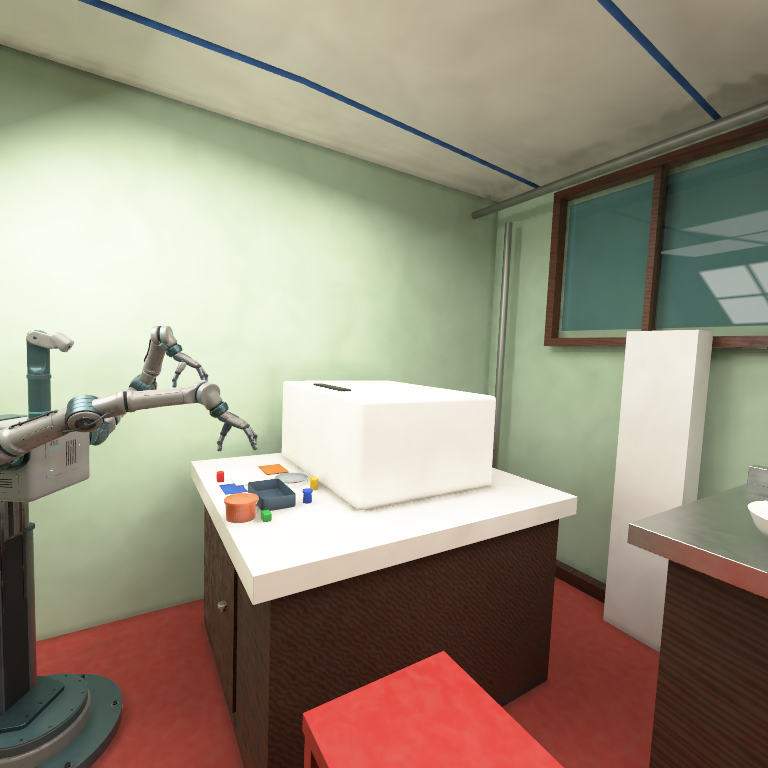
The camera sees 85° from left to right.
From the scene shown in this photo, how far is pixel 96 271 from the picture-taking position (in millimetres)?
2006

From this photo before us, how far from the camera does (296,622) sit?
3.949 ft

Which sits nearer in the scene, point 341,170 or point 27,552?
point 27,552

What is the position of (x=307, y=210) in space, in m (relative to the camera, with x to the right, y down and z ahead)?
(-0.466, -1.057, 2.527)

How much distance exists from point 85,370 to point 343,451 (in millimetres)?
1383

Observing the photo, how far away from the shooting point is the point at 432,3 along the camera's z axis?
1477 mm

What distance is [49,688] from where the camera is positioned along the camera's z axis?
1.551 meters

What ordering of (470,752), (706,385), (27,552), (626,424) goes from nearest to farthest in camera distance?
(470,752), (27,552), (706,385), (626,424)

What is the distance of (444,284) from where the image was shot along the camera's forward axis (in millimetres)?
3129

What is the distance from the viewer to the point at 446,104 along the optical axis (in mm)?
2068

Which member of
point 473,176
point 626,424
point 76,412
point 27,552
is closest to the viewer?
point 76,412

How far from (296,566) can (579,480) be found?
2240 millimetres

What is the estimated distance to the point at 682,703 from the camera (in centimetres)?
119.7

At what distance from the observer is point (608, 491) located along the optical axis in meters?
2.597

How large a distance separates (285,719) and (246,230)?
222.8 centimetres

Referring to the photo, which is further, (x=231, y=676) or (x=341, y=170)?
(x=341, y=170)

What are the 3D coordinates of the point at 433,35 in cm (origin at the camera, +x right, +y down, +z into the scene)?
(19.4, -136.4, 162.4)

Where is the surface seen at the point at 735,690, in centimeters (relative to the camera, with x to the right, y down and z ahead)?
(92.5, 80.7, 109.2)

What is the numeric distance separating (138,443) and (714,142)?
326.4 centimetres

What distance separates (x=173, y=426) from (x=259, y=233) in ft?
3.882

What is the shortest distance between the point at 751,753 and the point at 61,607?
8.926 ft

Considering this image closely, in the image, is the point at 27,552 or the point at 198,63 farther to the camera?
the point at 198,63

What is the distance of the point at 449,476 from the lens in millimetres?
1763
